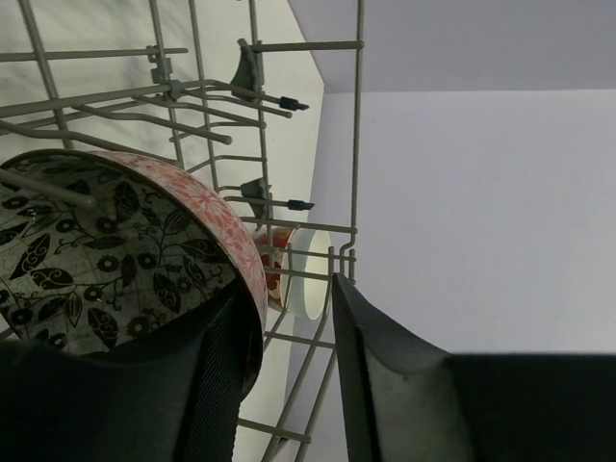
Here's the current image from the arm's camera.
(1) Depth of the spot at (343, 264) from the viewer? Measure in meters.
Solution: That's 0.351 m.
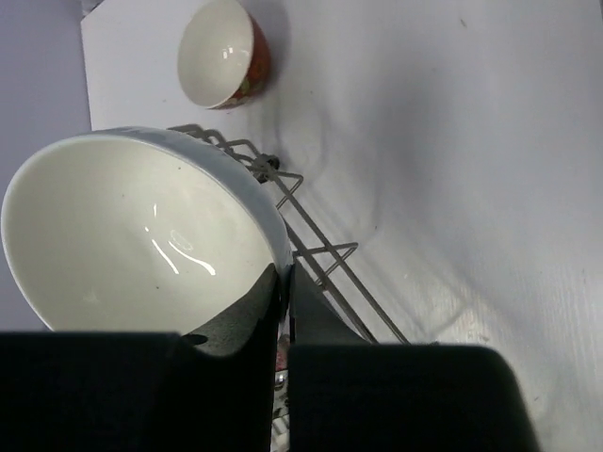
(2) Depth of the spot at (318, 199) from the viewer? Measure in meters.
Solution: That's 0.403 m.
